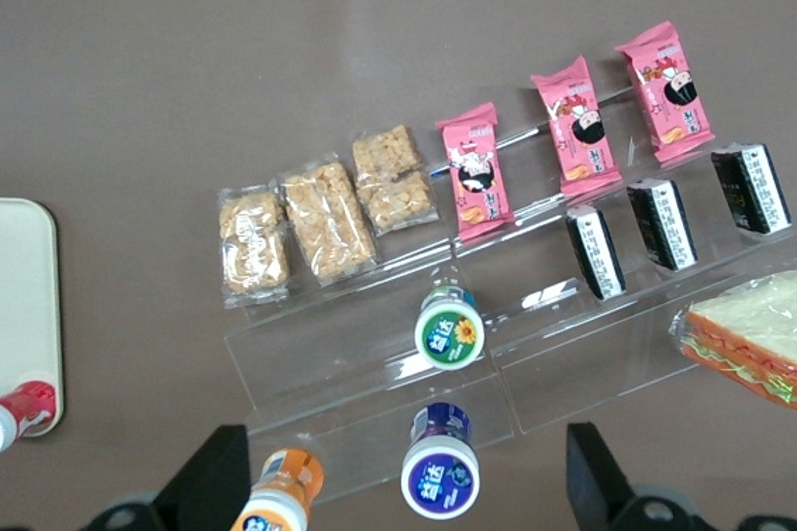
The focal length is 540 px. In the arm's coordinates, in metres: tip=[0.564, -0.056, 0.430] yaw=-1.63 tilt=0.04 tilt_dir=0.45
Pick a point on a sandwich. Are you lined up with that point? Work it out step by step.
Sandwich: pixel (780, 333)
Spot straight below the gripper: (447, 255)
Error right in the image: about 0.235 m
Error up in the image: about -0.033 m
Image right, in the arm's axes = (cos(yaw), sin(yaw)) = (cos(-1.63), sin(-1.63)) = (-0.059, -0.998)
Image up, in the arm's axes = (-sin(yaw), cos(yaw)) = (0.998, -0.059)
Move = error right * image right + error up * image up = 0.235 * (-0.059, -0.998) + (-0.033) * (0.998, -0.059) = (-0.047, -0.233) m
Target = tip + move = (0.564, -0.056) + (-0.047, -0.233) = (0.517, -0.289) m
Length of the move = sqrt((-0.047)^2 + (-0.233)^2) = 0.238 m
Lined up (within 0.02 m)? 0.238 >= 0.02, so no
